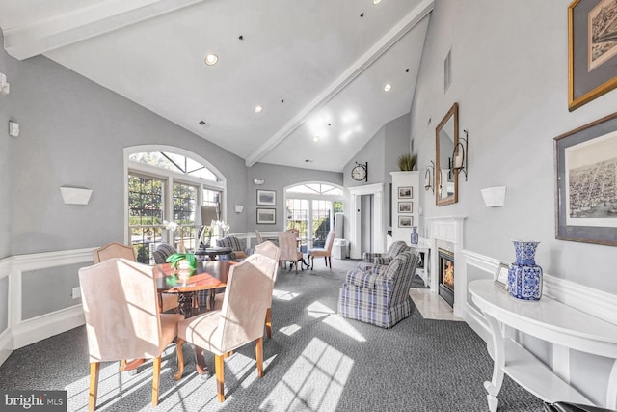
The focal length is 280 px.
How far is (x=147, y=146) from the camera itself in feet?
13.3

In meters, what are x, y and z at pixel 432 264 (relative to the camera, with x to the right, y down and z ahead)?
(2.09, 0.99, 4.64)

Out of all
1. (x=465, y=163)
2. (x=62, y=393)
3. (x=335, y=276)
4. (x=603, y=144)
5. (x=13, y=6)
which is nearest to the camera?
(x=603, y=144)

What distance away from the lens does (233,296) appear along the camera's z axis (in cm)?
190

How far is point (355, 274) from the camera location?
3404 mm

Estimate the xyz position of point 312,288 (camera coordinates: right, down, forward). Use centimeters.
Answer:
(8, 145, 481)

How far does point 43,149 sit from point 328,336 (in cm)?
349

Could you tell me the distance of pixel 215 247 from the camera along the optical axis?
4.87 meters

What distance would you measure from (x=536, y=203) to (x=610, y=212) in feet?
2.01

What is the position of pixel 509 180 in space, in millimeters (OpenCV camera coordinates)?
(1712, -213, 2346)

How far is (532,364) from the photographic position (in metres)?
1.80

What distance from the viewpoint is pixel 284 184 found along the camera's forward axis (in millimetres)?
8148

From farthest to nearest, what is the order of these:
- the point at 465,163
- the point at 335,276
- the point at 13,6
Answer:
the point at 335,276
the point at 465,163
the point at 13,6

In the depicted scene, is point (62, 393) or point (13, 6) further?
point (13, 6)

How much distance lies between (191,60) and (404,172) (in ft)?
14.9

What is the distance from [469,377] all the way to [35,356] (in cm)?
368

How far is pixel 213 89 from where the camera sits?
420cm

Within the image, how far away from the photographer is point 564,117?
67.4 inches

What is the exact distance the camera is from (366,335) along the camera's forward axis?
2.94 metres

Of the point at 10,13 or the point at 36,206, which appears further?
the point at 36,206

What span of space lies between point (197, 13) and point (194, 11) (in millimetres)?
35

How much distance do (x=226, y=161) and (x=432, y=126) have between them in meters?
4.37

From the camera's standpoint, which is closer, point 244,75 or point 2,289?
point 2,289
